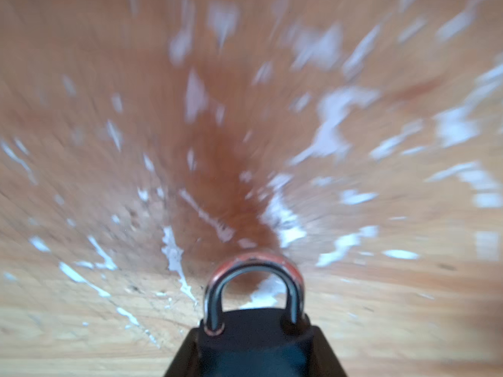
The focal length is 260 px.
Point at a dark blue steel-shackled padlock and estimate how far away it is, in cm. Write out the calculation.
Location: (255, 344)
Opposite edges: (198, 333), (313, 333)
Apparent size = 313 - 198 = 115 px
Actual size ≈ 3.7 cm
Depth = focal length · actual size / apparent size = 260 · 3.7 / 115 = 8.4 cm
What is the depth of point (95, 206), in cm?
9.9
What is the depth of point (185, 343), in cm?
8.0
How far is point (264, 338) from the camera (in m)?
0.081
